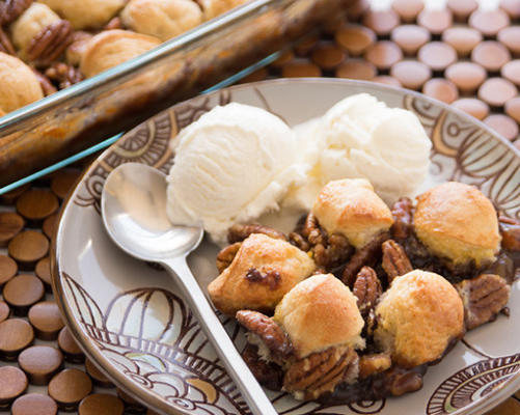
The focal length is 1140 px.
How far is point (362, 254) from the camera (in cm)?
42.8
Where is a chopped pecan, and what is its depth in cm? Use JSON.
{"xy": [321, 372], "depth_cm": 38.9}
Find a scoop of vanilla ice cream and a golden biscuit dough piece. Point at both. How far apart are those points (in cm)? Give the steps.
Scoop of vanilla ice cream: at (362, 149), depth ≈ 46.1 cm
Golden biscuit dough piece: at (260, 275), depth ≈ 41.3 cm
Gap across the image ≈ 6.3 cm
Depth gap = 46.1 − 41.3 = 4.8 cm
Total distance = √(gap across the image² + depth gap²) = √(6.3² + 4.8²) = 7.9 cm
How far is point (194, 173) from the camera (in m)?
0.46
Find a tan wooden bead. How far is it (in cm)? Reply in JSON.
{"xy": [40, 363], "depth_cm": 42.2}
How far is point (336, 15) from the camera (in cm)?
56.7
